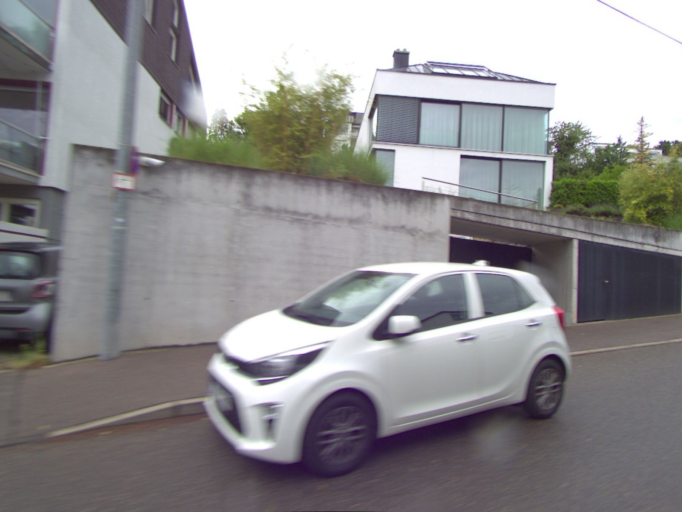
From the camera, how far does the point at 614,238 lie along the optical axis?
41.6 feet

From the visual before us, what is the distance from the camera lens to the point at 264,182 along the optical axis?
7070 millimetres

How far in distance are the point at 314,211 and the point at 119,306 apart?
3.50 meters

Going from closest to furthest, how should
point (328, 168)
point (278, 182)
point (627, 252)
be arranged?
point (278, 182), point (328, 168), point (627, 252)

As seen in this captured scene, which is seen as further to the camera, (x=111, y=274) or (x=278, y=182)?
(x=278, y=182)

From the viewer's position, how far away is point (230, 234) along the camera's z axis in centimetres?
676

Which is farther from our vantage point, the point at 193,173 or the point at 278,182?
the point at 278,182

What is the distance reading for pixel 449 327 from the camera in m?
3.59

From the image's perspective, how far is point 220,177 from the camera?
22.0 ft

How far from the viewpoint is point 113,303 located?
557 cm

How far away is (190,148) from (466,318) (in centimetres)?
587

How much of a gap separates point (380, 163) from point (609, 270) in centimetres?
811

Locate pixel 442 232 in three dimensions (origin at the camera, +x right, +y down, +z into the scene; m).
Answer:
(2.25, -0.49, 9.35)

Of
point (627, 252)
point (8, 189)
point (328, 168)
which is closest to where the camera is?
point (328, 168)

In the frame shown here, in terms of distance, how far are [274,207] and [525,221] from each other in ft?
22.5

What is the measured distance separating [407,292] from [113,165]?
4.68m

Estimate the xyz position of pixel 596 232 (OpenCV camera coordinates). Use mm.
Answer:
(7433, -649, 12290)

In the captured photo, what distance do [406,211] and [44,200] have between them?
8.50 m

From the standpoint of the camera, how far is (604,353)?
7.55 m

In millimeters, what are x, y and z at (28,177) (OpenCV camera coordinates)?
(-7218, -1745, 9629)

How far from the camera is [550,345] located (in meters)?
4.25

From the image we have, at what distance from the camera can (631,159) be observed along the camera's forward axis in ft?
58.1

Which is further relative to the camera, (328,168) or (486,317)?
(328,168)
